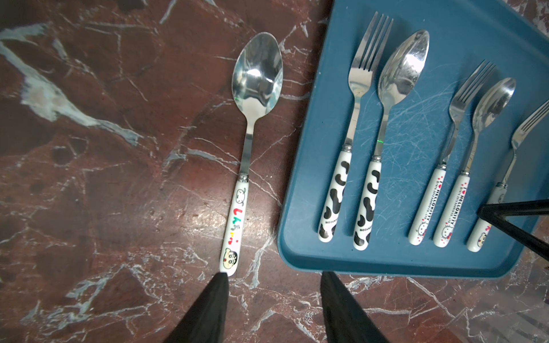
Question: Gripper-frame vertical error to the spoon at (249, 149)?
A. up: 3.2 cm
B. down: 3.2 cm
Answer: A

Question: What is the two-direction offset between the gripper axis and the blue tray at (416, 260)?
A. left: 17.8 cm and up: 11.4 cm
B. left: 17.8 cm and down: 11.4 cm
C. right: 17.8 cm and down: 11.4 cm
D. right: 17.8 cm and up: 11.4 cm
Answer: C

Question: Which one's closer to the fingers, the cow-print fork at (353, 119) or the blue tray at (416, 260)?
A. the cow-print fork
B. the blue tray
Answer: A

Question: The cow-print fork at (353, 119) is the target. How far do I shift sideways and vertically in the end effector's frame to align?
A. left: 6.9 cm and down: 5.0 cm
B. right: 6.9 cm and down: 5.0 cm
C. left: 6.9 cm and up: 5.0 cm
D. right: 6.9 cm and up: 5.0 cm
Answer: D

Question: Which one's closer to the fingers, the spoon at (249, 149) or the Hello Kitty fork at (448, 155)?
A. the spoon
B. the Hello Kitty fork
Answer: A

